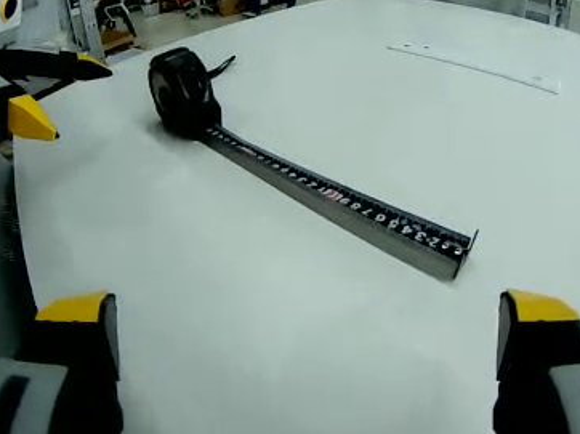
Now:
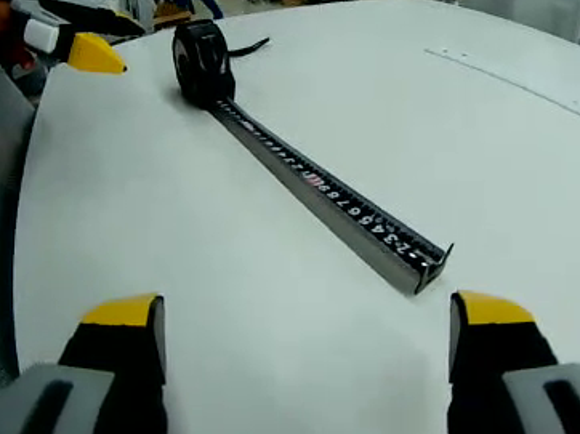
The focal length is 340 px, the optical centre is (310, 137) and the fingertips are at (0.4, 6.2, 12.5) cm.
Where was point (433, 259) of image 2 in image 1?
[462, 246]
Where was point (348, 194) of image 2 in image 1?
[369, 203]
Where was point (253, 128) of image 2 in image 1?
[255, 153]
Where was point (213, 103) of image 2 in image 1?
[204, 132]
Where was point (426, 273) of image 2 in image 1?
[462, 259]
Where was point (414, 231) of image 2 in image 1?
[439, 225]
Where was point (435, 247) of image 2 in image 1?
[461, 235]
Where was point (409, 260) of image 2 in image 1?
[443, 251]
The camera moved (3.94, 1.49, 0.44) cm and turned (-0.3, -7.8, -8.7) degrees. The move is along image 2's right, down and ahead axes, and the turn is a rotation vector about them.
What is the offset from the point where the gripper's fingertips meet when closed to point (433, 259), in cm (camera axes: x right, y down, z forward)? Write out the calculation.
Match in image 1: (462, 246)
Lens distortion: too large to triangulate
Estimated depth ≈ 16.9 cm
Right of the camera ≈ 6.7 cm
Down from the camera ≈ 6.6 cm
Offset = (right, down, depth) - fingertips = (6.7, 6.6, 16.9) - (0.4, 6.2, 12.5) = (6.3, 0.4, 4.4) cm
Between the fingers? no
